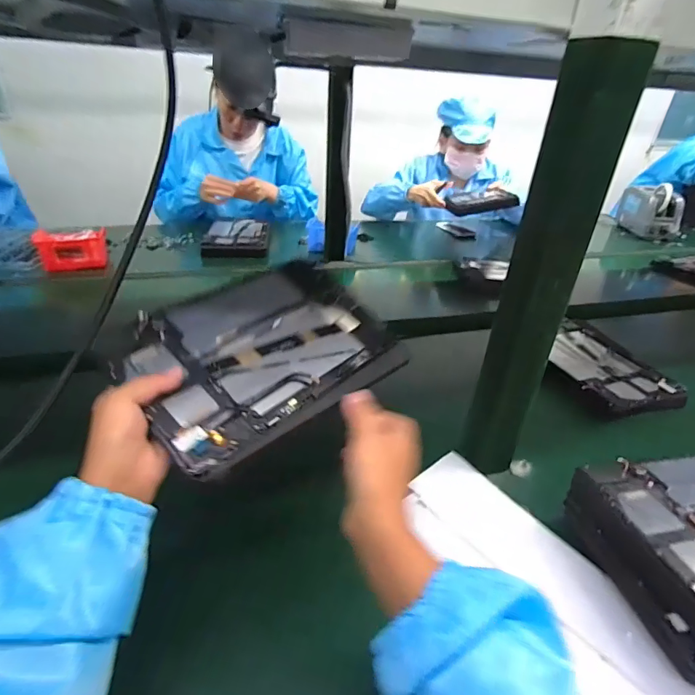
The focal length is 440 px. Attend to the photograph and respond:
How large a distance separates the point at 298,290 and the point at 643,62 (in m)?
0.325

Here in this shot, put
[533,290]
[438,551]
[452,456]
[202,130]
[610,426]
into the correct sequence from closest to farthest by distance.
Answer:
[533,290], [438,551], [452,456], [610,426], [202,130]

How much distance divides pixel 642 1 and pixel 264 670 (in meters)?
0.609

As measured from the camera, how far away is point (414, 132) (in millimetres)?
1455

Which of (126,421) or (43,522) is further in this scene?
(126,421)

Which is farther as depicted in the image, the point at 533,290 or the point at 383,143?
the point at 383,143

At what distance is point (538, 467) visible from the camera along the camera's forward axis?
2.136ft

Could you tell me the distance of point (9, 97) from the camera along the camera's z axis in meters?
1.739

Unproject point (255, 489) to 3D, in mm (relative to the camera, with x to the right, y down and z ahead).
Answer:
(-94, 147, 448)

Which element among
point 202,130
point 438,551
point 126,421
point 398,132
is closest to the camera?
point 126,421

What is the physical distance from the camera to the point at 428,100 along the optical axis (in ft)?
4.603

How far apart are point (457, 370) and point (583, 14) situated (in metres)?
0.446

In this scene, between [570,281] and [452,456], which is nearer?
[570,281]

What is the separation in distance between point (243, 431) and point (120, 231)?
940mm

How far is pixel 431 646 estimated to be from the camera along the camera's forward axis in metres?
0.230

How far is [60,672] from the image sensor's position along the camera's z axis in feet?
0.722

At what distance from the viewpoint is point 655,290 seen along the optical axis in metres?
1.469

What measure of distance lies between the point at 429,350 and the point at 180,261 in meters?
0.723

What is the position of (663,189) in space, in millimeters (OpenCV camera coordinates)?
(979, -488, 1342)

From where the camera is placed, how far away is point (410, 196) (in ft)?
4.151

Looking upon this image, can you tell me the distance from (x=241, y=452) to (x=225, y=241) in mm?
839

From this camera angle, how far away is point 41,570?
0.774 feet

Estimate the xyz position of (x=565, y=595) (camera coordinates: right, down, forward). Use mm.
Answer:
(189, 215, 371)
